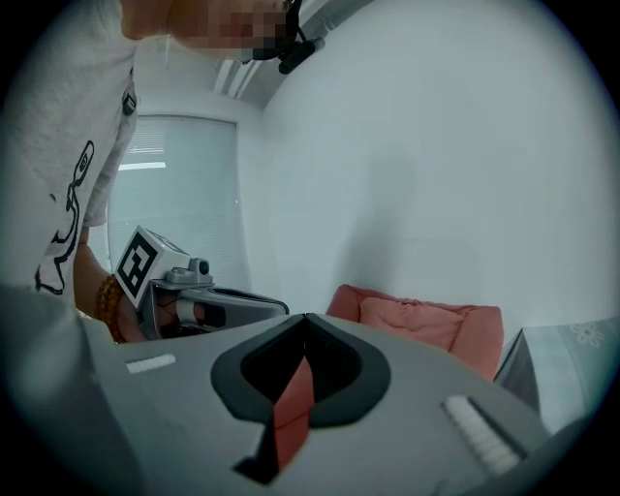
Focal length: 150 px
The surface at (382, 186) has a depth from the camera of 0.591 m.
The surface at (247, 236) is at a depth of 1.284 m.
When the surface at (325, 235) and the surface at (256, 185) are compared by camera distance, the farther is the surface at (256, 185).
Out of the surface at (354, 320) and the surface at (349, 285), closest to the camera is the surface at (354, 320).
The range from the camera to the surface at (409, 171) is 0.492 m.
